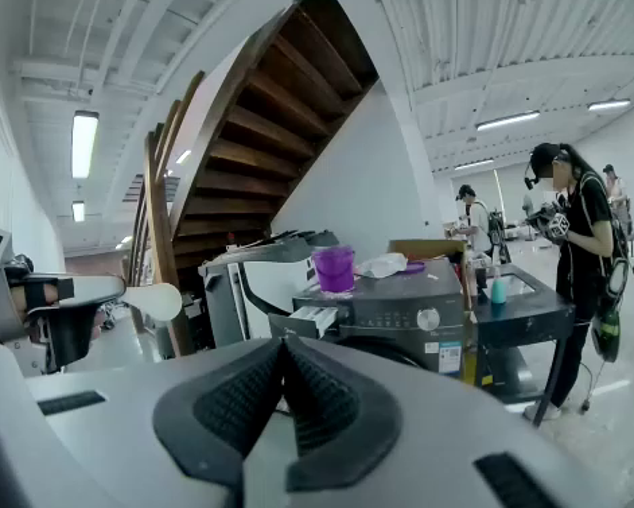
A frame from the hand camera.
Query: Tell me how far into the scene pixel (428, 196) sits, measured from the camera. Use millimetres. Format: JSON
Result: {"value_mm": 2095}
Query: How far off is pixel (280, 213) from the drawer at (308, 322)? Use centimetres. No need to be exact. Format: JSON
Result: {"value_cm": 197}
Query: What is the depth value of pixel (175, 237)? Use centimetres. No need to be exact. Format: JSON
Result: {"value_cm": 155}
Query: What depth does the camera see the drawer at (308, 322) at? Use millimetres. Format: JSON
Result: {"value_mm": 646}
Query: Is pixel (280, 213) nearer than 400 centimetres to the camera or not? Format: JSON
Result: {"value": true}
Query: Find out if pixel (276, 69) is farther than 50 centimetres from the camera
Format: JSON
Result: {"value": true}
